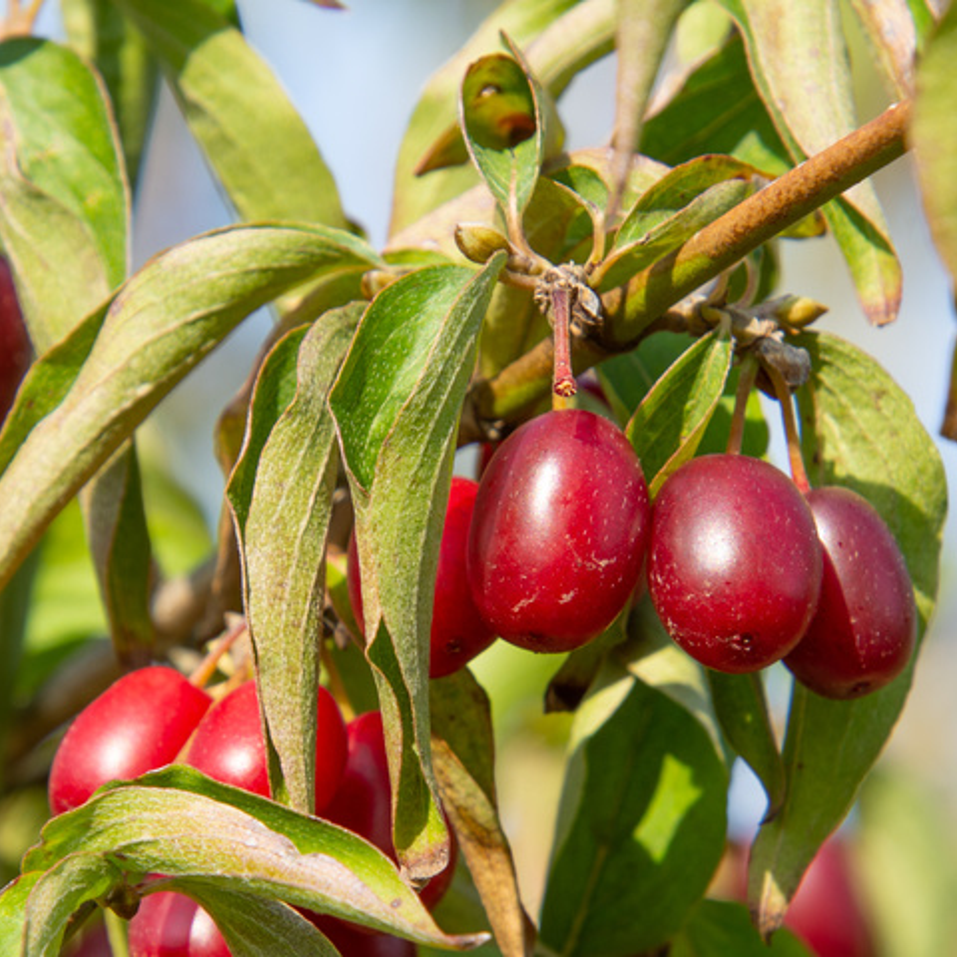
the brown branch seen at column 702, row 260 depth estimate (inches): 6.7
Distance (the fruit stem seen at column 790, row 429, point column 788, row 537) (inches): 0.8
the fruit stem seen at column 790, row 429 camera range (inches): 7.0
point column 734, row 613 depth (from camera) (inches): 6.3
